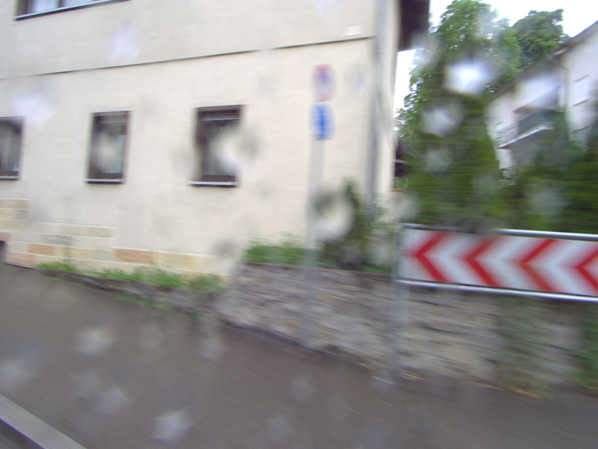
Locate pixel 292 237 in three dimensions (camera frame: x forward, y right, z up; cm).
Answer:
(544, -10, -19)

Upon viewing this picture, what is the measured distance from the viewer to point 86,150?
6.75m

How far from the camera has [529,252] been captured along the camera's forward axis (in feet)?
12.0

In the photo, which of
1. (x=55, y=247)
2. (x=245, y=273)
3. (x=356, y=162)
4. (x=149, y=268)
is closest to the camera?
(x=245, y=273)

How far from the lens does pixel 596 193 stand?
12.7ft

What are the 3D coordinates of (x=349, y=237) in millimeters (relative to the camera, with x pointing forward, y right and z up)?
(4251, 576, -141)

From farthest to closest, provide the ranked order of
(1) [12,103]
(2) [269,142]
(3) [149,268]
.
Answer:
(1) [12,103], (3) [149,268], (2) [269,142]

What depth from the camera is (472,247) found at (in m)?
3.74

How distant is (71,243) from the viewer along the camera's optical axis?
669 centimetres

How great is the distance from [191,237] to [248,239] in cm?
115

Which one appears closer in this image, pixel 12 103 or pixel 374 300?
pixel 374 300

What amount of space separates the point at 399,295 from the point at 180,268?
12.0 feet

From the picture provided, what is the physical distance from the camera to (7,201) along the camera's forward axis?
7300 millimetres

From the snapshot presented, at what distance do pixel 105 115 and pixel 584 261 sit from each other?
7.29 metres

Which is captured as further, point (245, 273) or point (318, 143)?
point (245, 273)

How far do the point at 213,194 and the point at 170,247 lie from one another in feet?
3.73

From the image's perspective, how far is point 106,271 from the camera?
6381 mm

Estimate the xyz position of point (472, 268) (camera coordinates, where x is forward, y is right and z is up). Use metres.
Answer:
(3.73, 1.74, -0.42)

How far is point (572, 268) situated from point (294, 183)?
345 cm

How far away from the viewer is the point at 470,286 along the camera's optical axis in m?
3.72

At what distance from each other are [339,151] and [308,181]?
0.60m

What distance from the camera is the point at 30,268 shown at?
692 centimetres

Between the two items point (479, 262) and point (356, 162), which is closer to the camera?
point (479, 262)
